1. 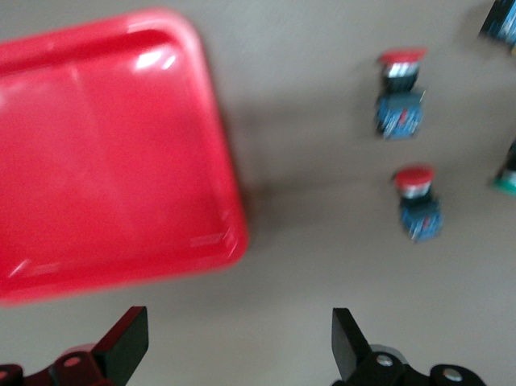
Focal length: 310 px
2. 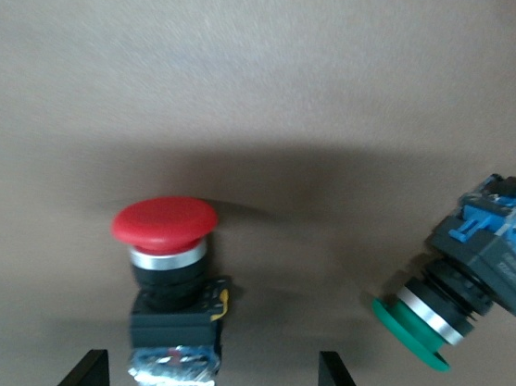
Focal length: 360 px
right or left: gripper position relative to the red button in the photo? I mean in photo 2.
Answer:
Right.
